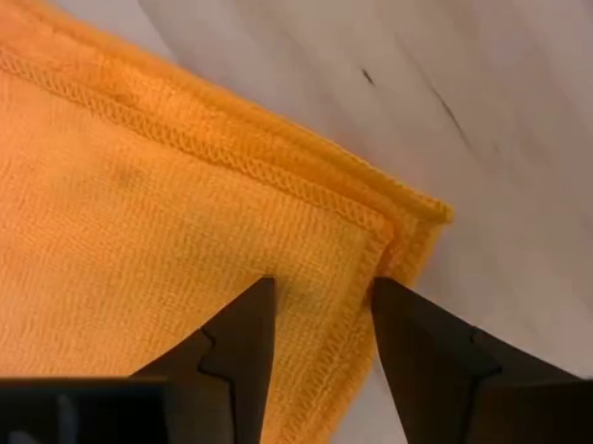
How far is the point at (243, 158) from me, looking through this camera? I need it in inches. Roughly is fine. Just the number. 4
I'd like the distance from the camera to the point at (240, 173). I need it in inches. Roughly is fine. Just the number. 4
The point at (300, 122) — depth? I need it in inches. Roughly is fine. Just the number. 4
